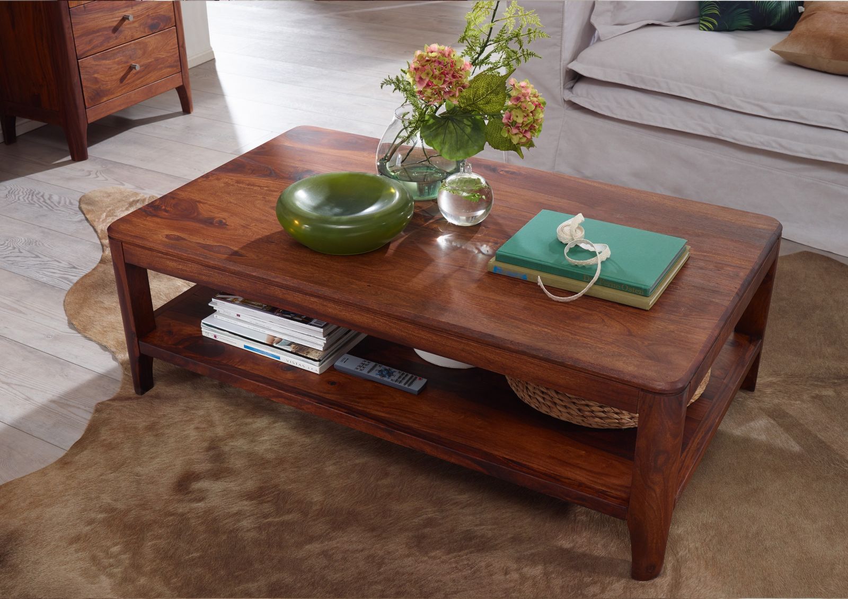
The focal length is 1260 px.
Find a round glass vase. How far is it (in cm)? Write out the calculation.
Location: (412, 158)
Edge pixels: (388, 128), (438, 193)
Size in pixels = sqrt((438 - 388)^2 + (193 - 128)^2) = 82 px
Actual size: about 17.6 cm
Depth = focal length * actual size / size in pixels = 1260 * 17.6 / 82 = 270.4 cm
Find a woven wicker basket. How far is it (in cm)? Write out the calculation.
Location: (581, 406)
Edge pixels: (517, 394), (699, 395)
Size in pixels = sqrt((699 - 517)^2 + (395 - 394)^2) = 182 px
Actual size: about 34.7 cm
Depth = focal length * actual size / size in pixels = 1260 * 34.7 / 182 = 240.2 cm
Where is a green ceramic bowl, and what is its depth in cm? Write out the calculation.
Location: (344, 212)
Edge pixels: (276, 213), (412, 210)
Size in pixels = sqrt((412 - 276)^2 + (213 - 210)^2) = 136 px
Actual size: about 26.7 cm
Depth = focal length * actual size / size in pixels = 1260 * 26.7 / 136 = 247.4 cm
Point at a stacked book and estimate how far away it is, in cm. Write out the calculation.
Location: (617, 273)
Edge pixels: (497, 251), (680, 268)
Size in pixels = sqrt((680 - 497)^2 + (268 - 251)^2) = 184 px
Actual size: about 34.9 cm
Depth = focal length * actual size / size in pixels = 1260 * 34.9 / 184 = 239.0 cm
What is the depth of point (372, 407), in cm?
247.6
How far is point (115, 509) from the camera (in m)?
2.47
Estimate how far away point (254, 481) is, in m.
2.54
